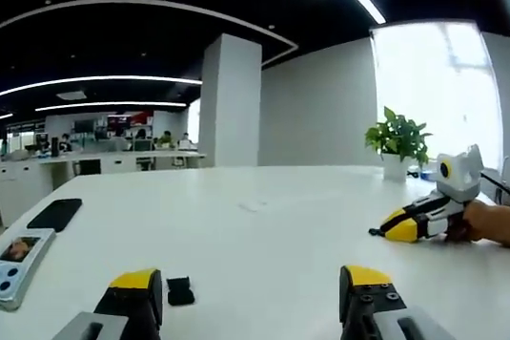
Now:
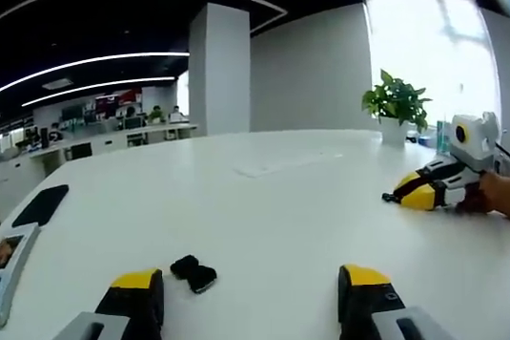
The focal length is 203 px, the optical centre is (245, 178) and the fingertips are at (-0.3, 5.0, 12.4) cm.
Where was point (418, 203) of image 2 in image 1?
[402, 236]
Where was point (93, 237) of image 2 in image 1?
[106, 249]
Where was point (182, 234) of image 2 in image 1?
[183, 256]
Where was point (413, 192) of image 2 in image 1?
[396, 226]
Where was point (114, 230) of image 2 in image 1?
[125, 246]
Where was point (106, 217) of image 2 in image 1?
[118, 233]
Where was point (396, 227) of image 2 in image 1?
[381, 258]
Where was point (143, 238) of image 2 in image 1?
[149, 255]
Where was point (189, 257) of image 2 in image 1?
[185, 279]
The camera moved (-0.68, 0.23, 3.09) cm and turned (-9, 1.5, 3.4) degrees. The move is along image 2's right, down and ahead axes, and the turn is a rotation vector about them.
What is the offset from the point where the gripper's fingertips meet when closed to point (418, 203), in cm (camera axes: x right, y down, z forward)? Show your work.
In image 1: (402, 236)
Lens distortion: too large to triangulate
Estimated depth ~ 18.6 cm
Right of the camera ~ 22.1 cm
Down from the camera ~ 3.2 cm
Offset = (right, down, depth) - fingertips = (22.1, 3.2, 18.6) - (-0.3, 5.0, 12.4) = (22.4, -1.8, 6.2) cm
If I closed now, would that point be between the fingertips? no
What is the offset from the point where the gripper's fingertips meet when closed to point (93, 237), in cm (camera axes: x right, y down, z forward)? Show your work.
In image 1: (106, 249)
Lens distortion: too large to triangulate
Estimated depth ~ 15.3 cm
Right of the camera ~ -15.1 cm
Down from the camera ~ 5.8 cm
Offset = (right, down, depth) - fingertips = (-15.1, 5.8, 15.3) - (-0.3, 5.0, 12.4) = (-14.8, 0.8, 2.9) cm
If I closed now, would that point be between the fingertips? no
